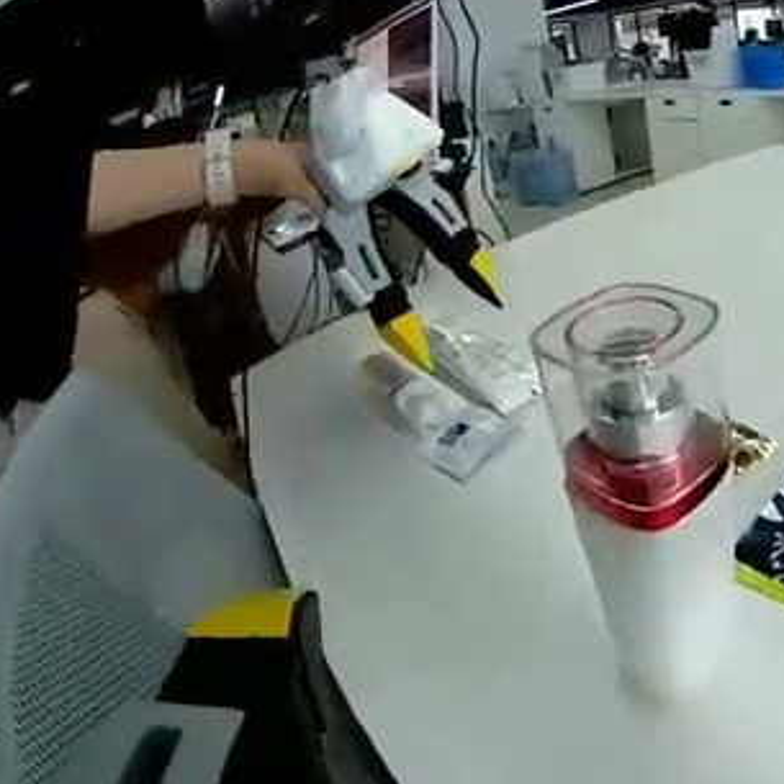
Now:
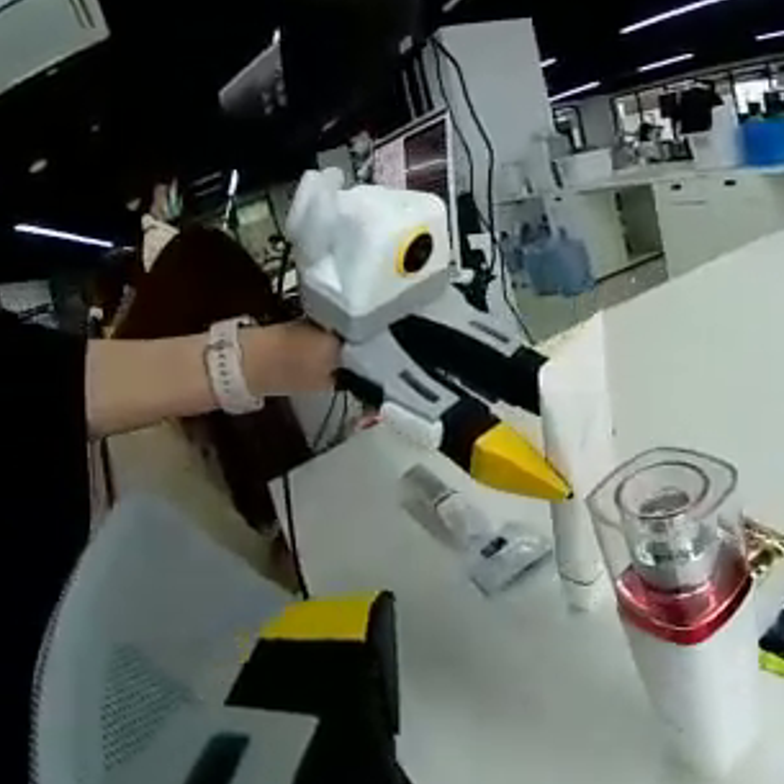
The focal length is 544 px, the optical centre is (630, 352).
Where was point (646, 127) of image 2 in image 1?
[643, 45]
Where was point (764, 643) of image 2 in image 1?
[739, 553]
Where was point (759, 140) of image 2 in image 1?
[757, 64]
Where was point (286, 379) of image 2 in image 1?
moved
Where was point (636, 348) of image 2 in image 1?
[619, 242]
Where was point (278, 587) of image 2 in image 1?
[229, 481]
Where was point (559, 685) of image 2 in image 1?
[510, 586]
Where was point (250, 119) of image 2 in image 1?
[236, 29]
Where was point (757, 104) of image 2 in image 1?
[756, 31]
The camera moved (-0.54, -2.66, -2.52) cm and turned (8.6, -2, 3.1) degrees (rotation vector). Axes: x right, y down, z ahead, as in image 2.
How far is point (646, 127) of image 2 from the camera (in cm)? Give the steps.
In image 1: (643, 45)
Lens distortion: too large to triangulate
Depth by eye: about 514.6 cm
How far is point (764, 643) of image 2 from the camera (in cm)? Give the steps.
In image 1: (739, 553)
Lens distortion: too large to triangulate
Depth by eye: about 26.1 cm
